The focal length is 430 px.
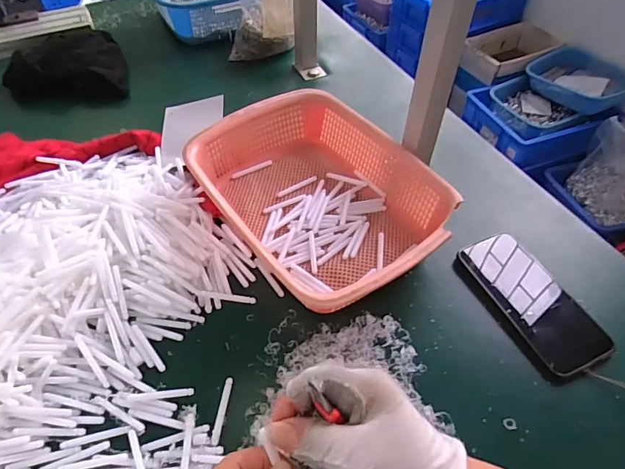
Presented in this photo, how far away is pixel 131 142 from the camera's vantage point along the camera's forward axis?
1.945 feet

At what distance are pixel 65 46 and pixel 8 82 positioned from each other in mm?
110

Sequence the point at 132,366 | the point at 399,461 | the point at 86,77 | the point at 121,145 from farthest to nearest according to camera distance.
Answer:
the point at 86,77 → the point at 121,145 → the point at 132,366 → the point at 399,461

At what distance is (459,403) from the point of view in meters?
0.40

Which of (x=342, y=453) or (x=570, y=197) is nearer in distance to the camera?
(x=342, y=453)

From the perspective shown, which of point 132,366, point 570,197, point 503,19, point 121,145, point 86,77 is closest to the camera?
point 132,366

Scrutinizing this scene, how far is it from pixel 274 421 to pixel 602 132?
1297 millimetres

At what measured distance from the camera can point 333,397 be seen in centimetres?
27.2

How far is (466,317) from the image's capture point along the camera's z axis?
451 mm

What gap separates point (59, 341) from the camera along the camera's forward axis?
41.3 centimetres

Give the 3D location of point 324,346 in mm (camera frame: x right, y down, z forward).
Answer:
(11, 111, 425)

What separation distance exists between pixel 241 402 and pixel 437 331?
0.21m

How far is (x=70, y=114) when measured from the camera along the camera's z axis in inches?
28.23

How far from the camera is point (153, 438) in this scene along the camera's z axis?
0.38 metres

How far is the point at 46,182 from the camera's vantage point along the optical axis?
54.2 centimetres

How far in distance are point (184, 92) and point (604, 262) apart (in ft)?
2.17

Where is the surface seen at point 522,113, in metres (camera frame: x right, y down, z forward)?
(0.664, -0.384, 1.358)

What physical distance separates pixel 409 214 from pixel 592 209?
3.225 ft

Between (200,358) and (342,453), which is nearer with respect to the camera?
(342,453)

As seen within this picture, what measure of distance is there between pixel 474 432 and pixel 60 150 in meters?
0.61

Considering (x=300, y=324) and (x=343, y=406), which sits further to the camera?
(x=300, y=324)

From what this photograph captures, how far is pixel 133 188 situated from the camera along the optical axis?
0.52 meters

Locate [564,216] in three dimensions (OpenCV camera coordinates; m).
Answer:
(0.296, -0.021, 0.506)
